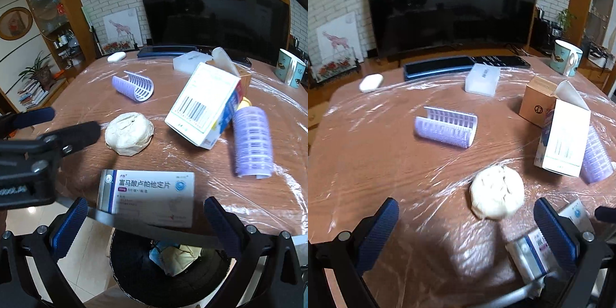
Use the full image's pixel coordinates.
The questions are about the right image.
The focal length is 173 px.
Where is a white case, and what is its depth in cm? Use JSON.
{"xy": [371, 82], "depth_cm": 29.9}
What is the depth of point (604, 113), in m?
0.292
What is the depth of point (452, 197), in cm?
17.9
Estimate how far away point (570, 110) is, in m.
0.156
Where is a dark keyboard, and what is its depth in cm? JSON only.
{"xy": [438, 66], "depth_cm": 32.8}
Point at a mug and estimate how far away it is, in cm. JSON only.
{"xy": [565, 58], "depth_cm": 34.2}
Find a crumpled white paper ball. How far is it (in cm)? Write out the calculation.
Pixel: (497, 192)
Opposite edges: (494, 165), (499, 220)
Span in pixels = √((499 − 494)² + (220 − 165)²) = 55 px
True span ≈ 5.4 cm
Depth = focal length × true span / span in pixels = 173 × 5.4 / 55 = 17.0 cm
